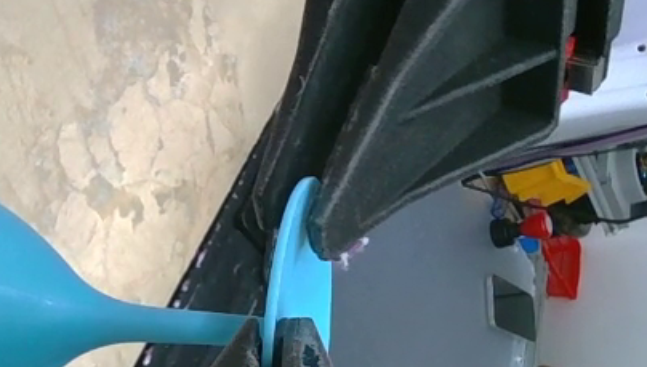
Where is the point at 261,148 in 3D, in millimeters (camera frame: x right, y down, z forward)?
(-53, -30, 600)

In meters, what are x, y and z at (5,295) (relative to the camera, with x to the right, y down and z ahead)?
(-0.075, 0.026, 0.160)

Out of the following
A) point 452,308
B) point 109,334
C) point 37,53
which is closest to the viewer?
point 109,334

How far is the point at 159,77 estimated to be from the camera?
20.47 inches

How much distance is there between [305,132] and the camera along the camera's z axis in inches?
6.55

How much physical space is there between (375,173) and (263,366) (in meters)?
0.058

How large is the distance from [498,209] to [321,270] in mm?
850

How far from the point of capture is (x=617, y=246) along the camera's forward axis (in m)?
3.262

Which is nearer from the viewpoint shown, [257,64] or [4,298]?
[4,298]

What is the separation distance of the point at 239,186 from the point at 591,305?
2867mm

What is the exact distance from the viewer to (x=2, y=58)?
416 millimetres

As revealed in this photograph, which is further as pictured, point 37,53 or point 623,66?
point 623,66

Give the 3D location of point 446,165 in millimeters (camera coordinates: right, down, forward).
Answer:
(32, -4, 180)

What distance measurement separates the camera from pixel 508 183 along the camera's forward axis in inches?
38.66

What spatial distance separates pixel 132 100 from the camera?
0.493 metres

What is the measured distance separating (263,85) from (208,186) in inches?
5.11

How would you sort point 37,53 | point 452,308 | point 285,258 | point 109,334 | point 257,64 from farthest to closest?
point 452,308 → point 257,64 → point 37,53 → point 109,334 → point 285,258

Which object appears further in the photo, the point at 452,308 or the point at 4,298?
the point at 452,308

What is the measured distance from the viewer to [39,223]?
41.0 centimetres

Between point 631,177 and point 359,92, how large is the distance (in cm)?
143.4

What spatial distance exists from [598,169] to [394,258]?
0.824 metres

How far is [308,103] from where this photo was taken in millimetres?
165

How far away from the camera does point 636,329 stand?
286.8cm
